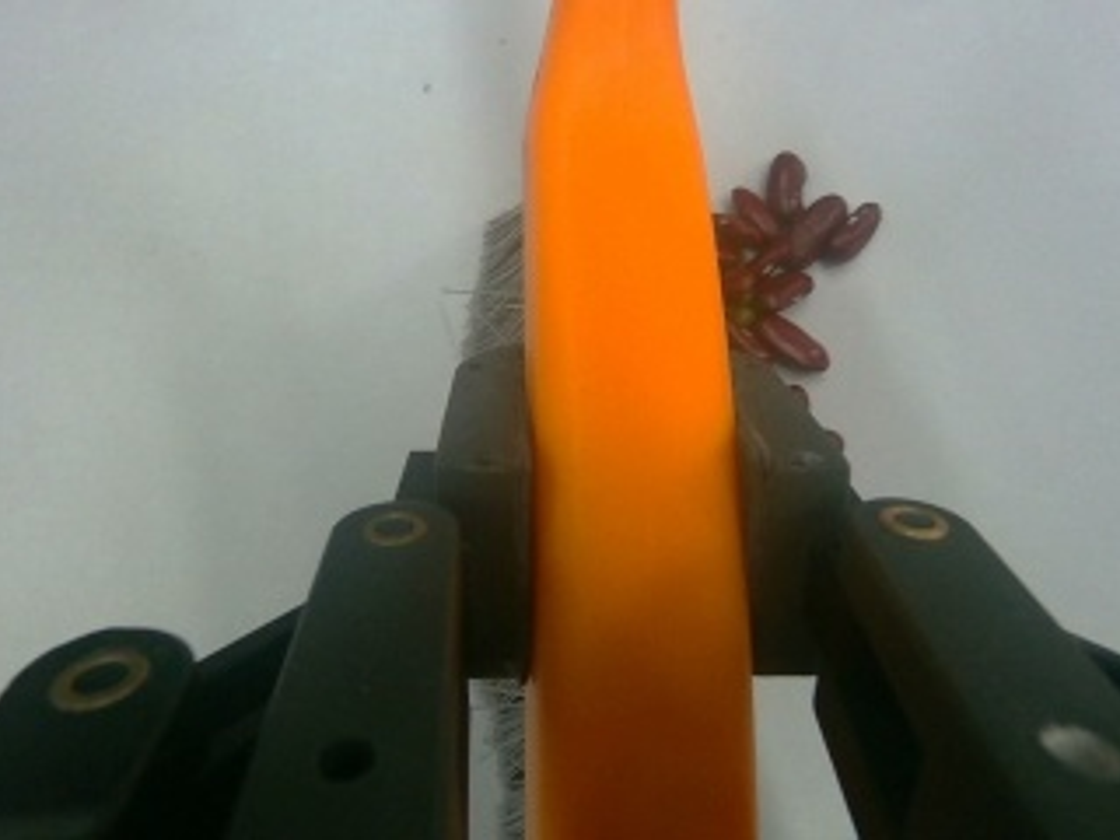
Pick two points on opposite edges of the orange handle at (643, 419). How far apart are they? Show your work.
Actual size ≈ 2.2 cm
Opposite edges: (534, 420), (734, 419)
Size in pixels = √((734 - 534)² + (420 - 419)²) = 200 px
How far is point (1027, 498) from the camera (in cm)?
13.6
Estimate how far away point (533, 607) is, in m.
0.081
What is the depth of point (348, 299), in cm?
15.7
